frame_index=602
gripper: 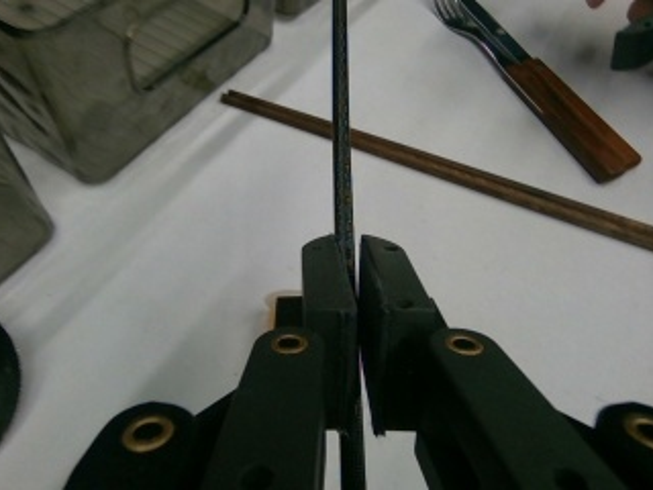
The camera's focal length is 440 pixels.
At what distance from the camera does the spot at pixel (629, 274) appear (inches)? 9 inches
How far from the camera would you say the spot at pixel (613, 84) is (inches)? 12 inches
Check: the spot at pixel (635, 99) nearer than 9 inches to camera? No
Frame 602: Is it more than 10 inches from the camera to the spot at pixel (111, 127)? No
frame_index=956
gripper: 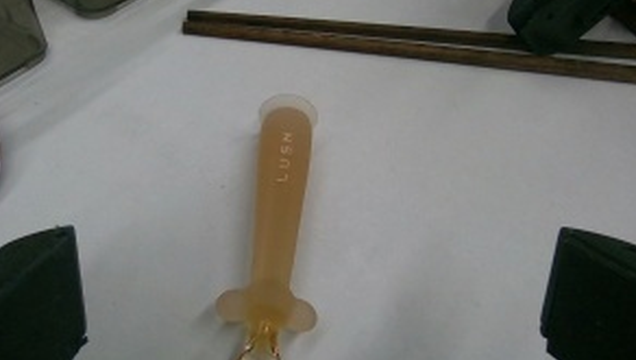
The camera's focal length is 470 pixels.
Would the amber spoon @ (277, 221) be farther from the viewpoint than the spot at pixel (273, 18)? No
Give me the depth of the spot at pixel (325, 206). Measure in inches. 6 inches
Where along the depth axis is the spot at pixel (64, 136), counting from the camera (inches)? 6 inches
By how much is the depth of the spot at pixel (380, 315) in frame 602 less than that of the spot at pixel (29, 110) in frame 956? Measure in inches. 3 inches
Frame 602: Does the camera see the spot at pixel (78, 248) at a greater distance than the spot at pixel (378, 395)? Yes
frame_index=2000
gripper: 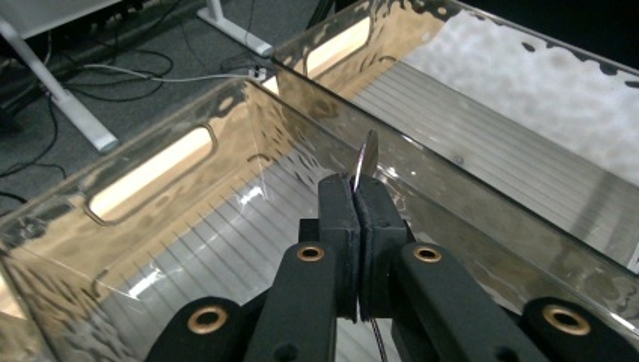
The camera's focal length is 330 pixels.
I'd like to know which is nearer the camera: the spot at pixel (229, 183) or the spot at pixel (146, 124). The spot at pixel (229, 183)
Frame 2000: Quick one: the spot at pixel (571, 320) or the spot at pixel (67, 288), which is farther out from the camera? The spot at pixel (67, 288)
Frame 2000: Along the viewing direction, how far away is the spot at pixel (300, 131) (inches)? 8 inches
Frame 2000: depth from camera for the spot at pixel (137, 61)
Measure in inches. 56 inches
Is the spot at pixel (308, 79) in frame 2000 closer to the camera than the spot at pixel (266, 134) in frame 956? No
